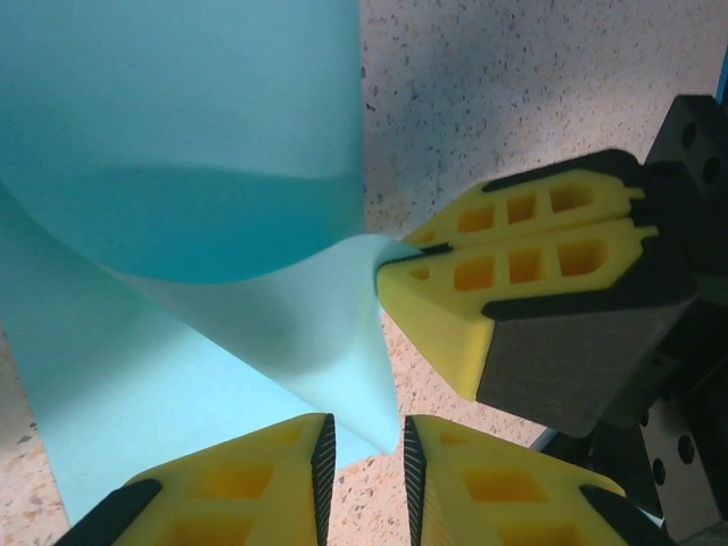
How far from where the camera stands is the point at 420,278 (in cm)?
11.6

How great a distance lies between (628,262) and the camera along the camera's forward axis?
9.0 centimetres

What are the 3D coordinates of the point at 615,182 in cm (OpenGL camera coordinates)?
(6.1, 2.2, -10.7)

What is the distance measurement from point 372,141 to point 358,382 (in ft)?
0.251

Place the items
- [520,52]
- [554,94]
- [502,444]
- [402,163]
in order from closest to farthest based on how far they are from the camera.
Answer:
1. [502,444]
2. [402,163]
3. [520,52]
4. [554,94]

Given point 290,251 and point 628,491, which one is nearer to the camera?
point 290,251

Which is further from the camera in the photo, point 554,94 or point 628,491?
point 628,491

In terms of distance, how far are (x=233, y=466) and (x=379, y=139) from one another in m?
0.106

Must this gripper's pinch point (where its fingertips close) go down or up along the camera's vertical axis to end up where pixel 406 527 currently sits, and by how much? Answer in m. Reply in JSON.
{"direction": "down", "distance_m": 0.088}

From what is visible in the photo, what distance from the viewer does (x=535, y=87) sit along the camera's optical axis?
7.86 inches

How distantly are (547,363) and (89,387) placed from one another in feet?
0.340

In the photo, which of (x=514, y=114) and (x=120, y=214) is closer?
(x=120, y=214)

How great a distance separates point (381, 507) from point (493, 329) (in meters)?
0.134

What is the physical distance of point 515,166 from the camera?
0.671ft

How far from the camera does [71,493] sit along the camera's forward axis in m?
0.102

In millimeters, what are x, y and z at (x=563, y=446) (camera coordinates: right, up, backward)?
(151, -132, -332)

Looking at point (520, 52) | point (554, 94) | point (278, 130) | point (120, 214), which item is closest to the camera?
point (120, 214)

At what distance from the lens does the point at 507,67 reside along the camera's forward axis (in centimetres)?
18.2

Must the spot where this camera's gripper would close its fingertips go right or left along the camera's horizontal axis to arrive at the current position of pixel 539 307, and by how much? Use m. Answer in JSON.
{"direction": "right", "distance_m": 0.035}

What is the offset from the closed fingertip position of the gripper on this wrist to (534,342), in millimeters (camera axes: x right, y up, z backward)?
(36, 19, -2)

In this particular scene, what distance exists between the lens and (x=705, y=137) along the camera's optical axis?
0.109m

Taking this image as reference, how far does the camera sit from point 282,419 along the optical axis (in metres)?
0.141

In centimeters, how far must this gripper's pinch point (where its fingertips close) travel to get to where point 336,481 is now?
8.7

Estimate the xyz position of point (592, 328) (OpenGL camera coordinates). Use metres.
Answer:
(0.046, -0.011, -0.088)

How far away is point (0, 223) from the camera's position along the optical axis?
0.268 feet

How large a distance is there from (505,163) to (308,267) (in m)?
0.125

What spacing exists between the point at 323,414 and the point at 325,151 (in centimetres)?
7.6
